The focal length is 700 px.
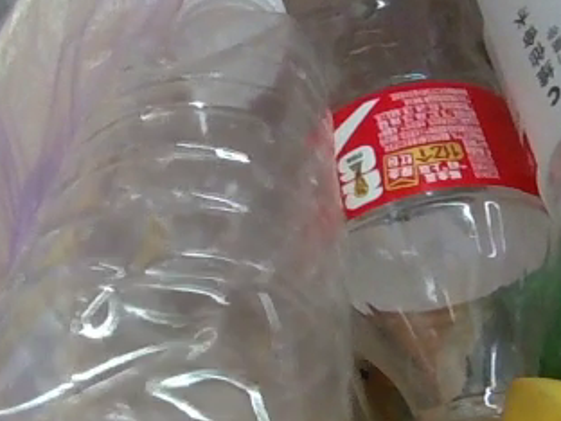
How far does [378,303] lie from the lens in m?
0.16

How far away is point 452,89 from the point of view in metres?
0.17

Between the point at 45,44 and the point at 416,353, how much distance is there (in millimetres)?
109

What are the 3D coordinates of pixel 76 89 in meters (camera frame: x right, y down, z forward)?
(-0.051, -0.031, 0.171)

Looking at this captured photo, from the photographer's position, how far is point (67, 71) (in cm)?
16.7

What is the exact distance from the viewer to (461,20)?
0.630 ft

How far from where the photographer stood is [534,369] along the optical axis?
0.524 feet

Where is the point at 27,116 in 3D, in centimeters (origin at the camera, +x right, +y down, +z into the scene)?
(-6.0, -2.2, 16.0)

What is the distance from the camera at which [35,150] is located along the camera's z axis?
165 mm

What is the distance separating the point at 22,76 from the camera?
155 millimetres

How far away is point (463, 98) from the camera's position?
0.17 metres

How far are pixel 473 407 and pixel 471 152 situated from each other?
5.4 centimetres

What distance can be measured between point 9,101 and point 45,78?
0.039 feet

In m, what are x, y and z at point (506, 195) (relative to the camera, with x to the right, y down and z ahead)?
(0.048, -0.004, 0.157)

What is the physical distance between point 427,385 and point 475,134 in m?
0.06

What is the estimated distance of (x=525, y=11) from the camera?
152mm
